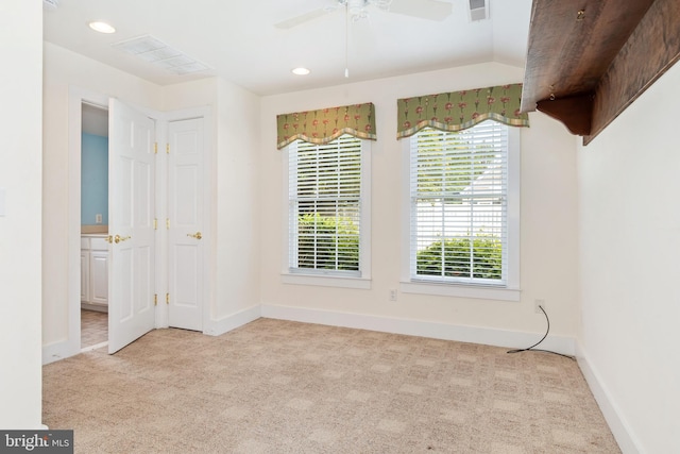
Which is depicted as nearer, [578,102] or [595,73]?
[595,73]

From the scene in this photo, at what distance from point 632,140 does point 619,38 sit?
1.56ft

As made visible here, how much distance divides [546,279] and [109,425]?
3337 mm

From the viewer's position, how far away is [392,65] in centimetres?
353

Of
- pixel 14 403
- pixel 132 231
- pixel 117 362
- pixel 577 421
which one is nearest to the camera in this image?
pixel 14 403

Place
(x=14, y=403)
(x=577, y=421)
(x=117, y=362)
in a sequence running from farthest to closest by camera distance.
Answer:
(x=117, y=362) → (x=577, y=421) → (x=14, y=403)

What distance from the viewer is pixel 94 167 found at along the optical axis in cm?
536

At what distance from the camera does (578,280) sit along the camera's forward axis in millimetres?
3150

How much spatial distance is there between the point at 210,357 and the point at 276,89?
111 inches

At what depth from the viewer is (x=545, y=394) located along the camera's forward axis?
8.16ft

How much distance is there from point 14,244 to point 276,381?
1.73m

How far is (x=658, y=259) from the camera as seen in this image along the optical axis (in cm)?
152

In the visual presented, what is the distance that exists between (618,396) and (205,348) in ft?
9.81

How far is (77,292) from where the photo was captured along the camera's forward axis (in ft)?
10.6

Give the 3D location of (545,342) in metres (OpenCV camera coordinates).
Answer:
(1.76, 0.99, 3.28)

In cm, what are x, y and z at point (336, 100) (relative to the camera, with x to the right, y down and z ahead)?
(-4, -136, 411)

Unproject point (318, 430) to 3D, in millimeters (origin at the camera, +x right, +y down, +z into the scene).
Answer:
(-118, 1100, 2072)

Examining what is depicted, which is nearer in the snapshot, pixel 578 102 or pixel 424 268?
pixel 578 102

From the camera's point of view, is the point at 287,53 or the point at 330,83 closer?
the point at 287,53

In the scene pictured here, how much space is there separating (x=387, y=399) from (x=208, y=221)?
7.95 feet

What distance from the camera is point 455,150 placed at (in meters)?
3.60

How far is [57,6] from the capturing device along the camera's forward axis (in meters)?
2.52

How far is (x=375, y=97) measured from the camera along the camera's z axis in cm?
394
